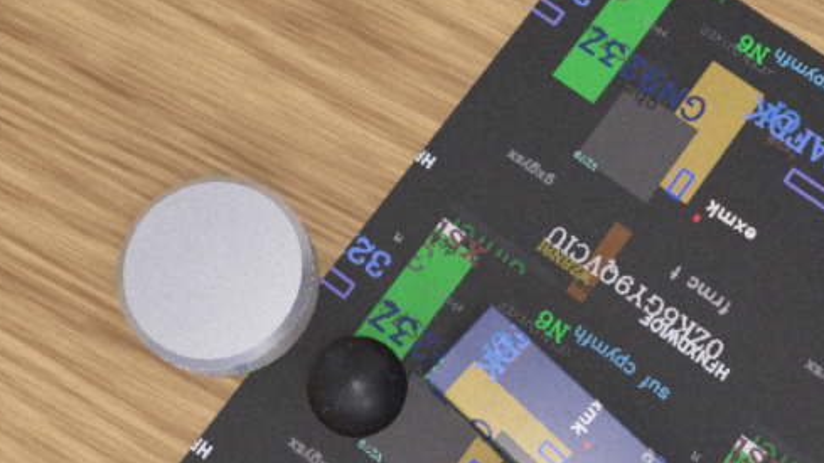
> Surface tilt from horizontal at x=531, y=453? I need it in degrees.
0
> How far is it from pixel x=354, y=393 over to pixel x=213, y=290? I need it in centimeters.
7.7
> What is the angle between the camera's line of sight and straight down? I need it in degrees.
12
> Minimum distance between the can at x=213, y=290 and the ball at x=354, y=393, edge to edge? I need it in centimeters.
1.5
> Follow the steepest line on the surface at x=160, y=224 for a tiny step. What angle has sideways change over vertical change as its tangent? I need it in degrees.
90
